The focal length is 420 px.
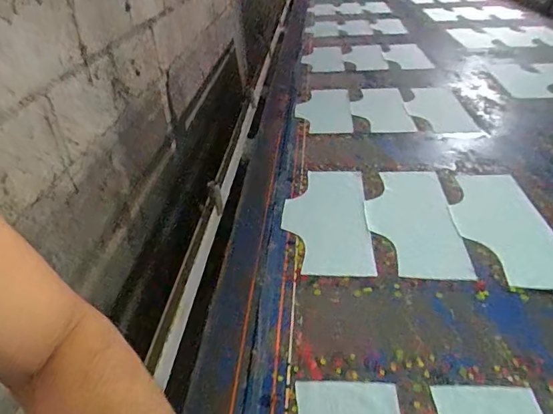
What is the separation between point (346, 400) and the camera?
0.47 meters

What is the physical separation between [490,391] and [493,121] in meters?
0.93

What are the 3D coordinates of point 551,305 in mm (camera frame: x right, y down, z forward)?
(382, 136, 588)

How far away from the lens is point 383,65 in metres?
1.63

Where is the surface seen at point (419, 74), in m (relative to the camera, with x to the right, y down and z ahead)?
(0.518, -0.481, 1.540)

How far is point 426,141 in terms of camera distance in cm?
105.3

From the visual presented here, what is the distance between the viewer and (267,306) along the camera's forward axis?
1.990 ft

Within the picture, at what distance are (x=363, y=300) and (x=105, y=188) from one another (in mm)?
951

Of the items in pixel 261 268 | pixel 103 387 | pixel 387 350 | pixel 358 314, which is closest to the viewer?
pixel 103 387

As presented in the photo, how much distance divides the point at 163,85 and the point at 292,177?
1.09 meters

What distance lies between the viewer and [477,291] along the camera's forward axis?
0.61 m

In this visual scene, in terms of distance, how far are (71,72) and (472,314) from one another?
108.7cm

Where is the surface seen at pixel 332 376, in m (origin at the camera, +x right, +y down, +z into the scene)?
(0.066, 0.201, 0.504)

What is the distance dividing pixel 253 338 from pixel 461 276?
0.32m

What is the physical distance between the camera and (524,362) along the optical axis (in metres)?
0.52

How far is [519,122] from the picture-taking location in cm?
121.0

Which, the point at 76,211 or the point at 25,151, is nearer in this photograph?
the point at 25,151

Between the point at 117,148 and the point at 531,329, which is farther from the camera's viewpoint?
the point at 117,148

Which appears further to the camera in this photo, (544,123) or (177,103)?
(177,103)

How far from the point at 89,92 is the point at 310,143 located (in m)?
0.66

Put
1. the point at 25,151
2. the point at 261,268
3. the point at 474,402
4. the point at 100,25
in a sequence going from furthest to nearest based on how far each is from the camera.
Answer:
the point at 100,25 > the point at 25,151 > the point at 261,268 > the point at 474,402

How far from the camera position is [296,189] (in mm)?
853

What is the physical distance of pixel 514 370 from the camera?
51.0 cm
